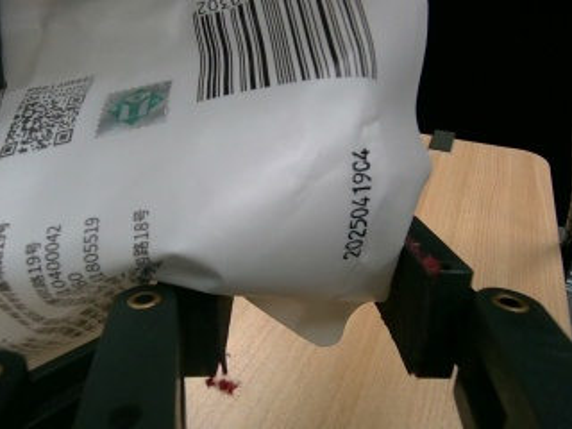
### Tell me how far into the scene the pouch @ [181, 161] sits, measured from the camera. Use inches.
Roughly 2.6 inches.

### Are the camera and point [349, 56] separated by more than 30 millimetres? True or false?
True.

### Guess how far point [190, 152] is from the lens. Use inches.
2.6 inches.

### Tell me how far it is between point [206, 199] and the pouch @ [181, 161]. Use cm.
They're about 0.9 centimetres apart.

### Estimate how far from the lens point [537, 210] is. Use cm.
Around 31.1 centimetres.

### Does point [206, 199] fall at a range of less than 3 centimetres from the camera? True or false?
False.

